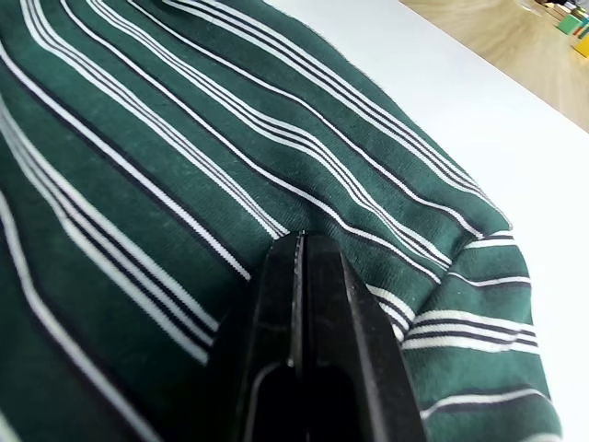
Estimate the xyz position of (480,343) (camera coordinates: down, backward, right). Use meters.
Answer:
(0.033, -0.085, 0.056)

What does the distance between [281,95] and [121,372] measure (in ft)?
0.377

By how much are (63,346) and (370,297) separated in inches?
3.69

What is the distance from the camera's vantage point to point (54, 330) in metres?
0.086

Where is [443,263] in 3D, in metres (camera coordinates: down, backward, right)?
(0.011, -0.100, 0.052)

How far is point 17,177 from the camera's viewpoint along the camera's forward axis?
0.095 metres

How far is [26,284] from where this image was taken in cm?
8.7

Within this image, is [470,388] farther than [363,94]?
No

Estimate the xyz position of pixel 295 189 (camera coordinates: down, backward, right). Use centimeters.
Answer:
(-1.6, -10.3, 0.0)

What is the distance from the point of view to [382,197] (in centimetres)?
11.1

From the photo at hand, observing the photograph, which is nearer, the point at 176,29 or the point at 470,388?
the point at 470,388

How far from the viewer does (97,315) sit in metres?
0.087

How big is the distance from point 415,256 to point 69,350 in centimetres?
11.7

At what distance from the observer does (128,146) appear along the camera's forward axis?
95 millimetres

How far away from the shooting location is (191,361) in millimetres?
80

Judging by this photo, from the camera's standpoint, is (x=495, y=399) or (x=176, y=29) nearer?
(x=495, y=399)

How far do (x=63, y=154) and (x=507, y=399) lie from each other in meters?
0.158

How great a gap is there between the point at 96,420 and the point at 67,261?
4.8cm

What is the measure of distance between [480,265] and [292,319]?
78 millimetres

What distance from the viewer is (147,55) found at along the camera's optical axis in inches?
4.56

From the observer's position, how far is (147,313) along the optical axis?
8.4cm
